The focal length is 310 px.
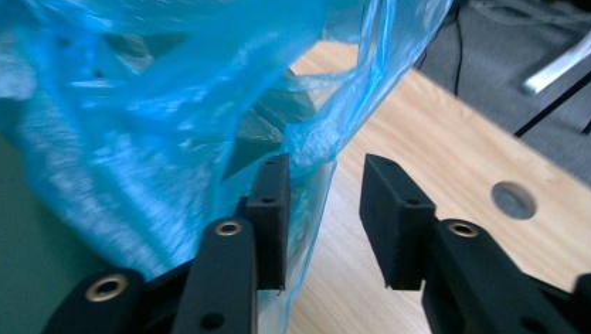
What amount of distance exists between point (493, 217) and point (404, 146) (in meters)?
0.128

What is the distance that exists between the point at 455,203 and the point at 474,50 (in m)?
1.415

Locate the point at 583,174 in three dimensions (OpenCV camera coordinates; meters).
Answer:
(1.014, 0.027, 1.079)

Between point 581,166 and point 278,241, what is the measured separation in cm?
145.2

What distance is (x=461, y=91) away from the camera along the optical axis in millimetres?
1304

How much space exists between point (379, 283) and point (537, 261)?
170 mm

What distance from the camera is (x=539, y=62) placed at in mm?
1402

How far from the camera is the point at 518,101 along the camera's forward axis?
127.3 cm

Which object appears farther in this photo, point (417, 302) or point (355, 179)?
point (355, 179)

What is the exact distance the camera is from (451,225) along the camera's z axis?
7.1 centimetres

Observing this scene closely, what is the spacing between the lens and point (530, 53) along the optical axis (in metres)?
1.443

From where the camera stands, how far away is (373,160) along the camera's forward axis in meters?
0.100

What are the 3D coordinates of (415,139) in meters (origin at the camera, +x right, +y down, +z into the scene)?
(0.158, -0.036, 0.402)

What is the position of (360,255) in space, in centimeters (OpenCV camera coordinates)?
(6.8, 9.2, 32.0)

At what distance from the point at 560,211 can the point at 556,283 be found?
0.089m

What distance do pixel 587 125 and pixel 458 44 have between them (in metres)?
0.628

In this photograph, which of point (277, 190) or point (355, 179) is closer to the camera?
point (277, 190)

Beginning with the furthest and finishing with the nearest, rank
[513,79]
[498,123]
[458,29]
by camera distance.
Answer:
[458,29] > [513,79] > [498,123]

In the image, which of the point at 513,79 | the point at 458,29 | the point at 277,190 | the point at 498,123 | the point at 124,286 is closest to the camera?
the point at 124,286

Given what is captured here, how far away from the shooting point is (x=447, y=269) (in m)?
0.063

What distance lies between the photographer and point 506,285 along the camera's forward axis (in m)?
0.053

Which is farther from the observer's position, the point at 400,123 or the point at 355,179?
the point at 400,123

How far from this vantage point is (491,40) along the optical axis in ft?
4.906
